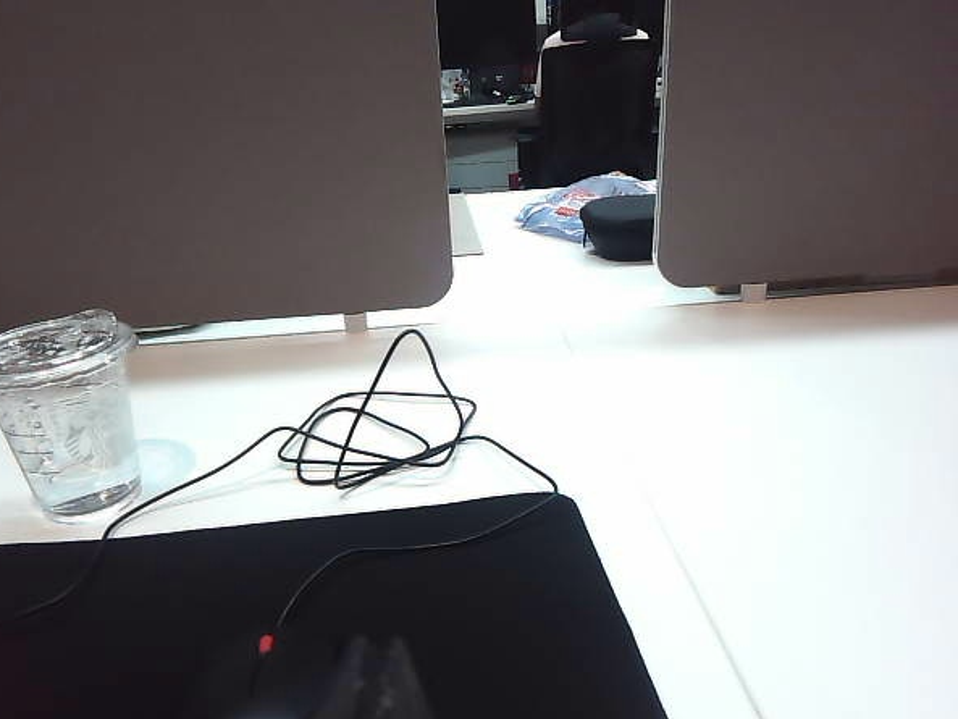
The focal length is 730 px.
Q1. Distance of the cup from the gripper fingertips (cm)? Digits only.
A1. 38.4

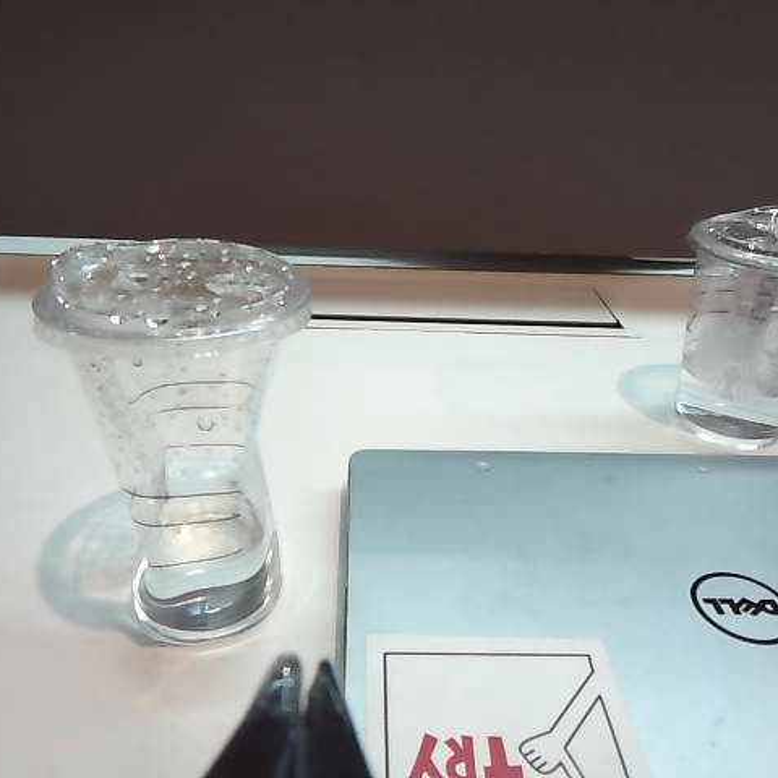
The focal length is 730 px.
Q2. Distance of the white sticker from the gripper fingertips (cm)? Digits only.
A2. 18.5

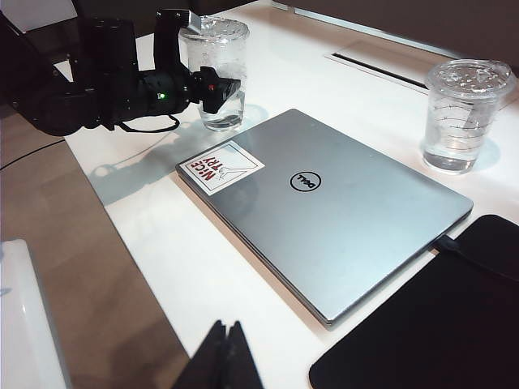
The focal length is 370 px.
Q3. Distance of the white sticker from the gripper fingertips (cm)? Digits only.
A3. 44.7

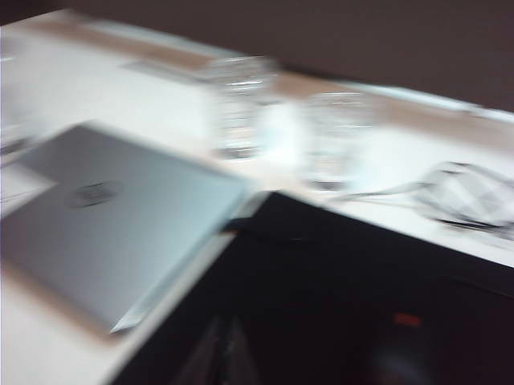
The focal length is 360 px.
Q4. Distance of the silver-grey laptop from the gripper fingertips (cm)? Digits only.
A4. 36.1

